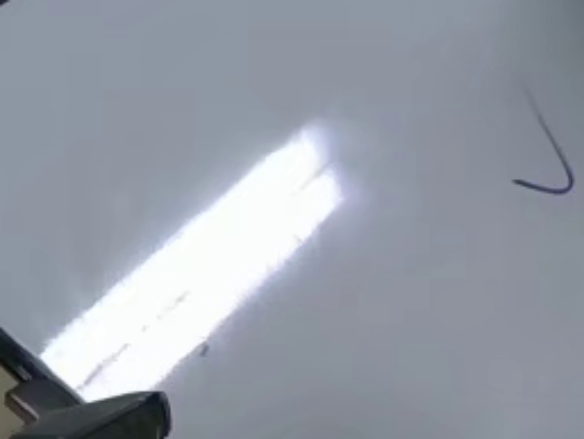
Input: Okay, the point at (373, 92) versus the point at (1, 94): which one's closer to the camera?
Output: point at (1, 94)
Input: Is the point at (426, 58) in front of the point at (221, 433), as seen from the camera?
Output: no
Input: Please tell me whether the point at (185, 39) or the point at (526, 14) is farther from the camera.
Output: point at (526, 14)
